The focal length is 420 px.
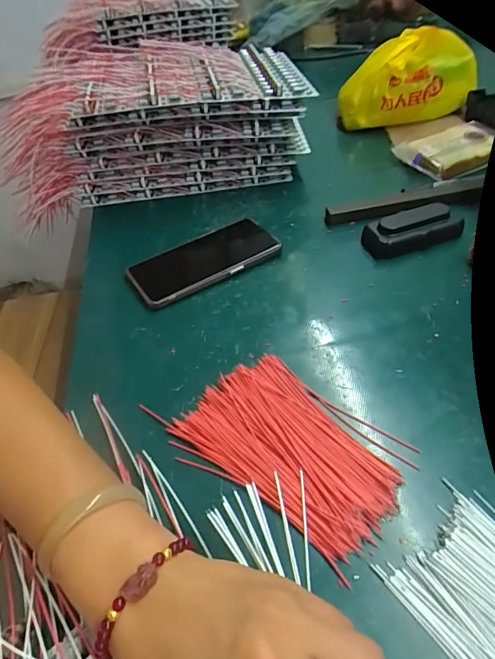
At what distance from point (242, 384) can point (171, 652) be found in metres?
0.195

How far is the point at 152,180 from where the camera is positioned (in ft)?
1.882

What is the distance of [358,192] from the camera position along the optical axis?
23.38 inches

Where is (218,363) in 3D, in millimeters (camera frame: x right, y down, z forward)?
(-26, 30, 375)

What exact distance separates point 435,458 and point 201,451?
0.169m

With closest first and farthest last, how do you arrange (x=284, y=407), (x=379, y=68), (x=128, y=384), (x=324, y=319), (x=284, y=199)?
1. (x=284, y=407)
2. (x=128, y=384)
3. (x=324, y=319)
4. (x=284, y=199)
5. (x=379, y=68)

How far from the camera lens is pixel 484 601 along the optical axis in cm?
23.2

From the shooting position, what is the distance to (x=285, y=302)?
422mm

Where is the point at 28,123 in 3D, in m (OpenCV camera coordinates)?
(-0.280, -0.263, 0.543)

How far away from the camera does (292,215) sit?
52.9 cm

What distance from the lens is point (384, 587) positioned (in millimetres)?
248

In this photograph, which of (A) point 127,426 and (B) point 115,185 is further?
(B) point 115,185

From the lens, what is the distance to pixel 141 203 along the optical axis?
0.591m

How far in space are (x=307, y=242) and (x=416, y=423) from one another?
25.2 cm

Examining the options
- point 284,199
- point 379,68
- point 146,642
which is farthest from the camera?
point 379,68

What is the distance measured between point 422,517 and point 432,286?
231 mm

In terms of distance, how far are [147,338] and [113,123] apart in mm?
281

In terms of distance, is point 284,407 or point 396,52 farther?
point 396,52

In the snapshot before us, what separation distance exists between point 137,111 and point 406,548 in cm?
50.8

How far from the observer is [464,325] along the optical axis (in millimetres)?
383

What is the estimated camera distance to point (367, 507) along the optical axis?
27.2 cm

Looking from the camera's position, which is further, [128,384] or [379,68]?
[379,68]

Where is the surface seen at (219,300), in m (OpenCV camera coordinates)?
(-0.029, -0.029, 0.433)
